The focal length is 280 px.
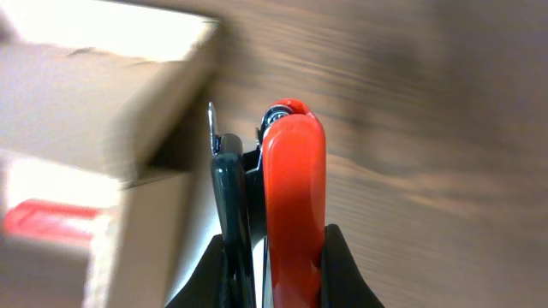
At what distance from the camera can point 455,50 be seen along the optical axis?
229mm

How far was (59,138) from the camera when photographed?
166 mm

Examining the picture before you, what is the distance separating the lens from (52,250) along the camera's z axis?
0.850 ft

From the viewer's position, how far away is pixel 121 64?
0.234 meters

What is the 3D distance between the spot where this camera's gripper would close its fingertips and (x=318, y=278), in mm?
35

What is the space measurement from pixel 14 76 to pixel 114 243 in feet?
0.539

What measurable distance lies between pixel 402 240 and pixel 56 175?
0.317 meters

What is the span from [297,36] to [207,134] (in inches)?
4.56

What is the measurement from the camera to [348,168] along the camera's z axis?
23.7cm

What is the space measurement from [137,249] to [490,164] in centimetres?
28.1

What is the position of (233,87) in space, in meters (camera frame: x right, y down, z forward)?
(-0.034, -0.057, 0.244)

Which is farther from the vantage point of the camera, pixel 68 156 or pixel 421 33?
pixel 421 33

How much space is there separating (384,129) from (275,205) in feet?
0.646

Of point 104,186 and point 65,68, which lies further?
point 104,186

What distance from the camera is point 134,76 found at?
22.2 cm

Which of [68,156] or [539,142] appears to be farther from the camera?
[539,142]

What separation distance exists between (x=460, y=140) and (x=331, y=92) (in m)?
0.114

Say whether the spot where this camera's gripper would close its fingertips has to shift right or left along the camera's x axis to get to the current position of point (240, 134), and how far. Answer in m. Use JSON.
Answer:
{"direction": "left", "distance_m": 0.027}

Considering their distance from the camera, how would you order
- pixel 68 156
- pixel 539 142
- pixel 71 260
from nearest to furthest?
pixel 68 156 → pixel 539 142 → pixel 71 260

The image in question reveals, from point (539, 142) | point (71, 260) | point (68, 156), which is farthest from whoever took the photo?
point (71, 260)

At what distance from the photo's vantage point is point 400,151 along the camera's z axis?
0.234 meters

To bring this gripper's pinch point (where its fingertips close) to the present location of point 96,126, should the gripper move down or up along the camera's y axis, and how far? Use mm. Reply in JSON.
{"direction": "up", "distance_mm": 52}

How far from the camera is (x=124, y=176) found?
6.14 inches

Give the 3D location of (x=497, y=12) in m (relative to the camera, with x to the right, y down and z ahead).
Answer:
(0.185, -0.115, 0.226)

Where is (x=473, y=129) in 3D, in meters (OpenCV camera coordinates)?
(0.168, -0.019, 0.229)

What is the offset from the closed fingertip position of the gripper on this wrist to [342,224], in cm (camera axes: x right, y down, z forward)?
(6.1, 2.7, 14.4)

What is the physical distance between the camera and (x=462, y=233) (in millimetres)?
231
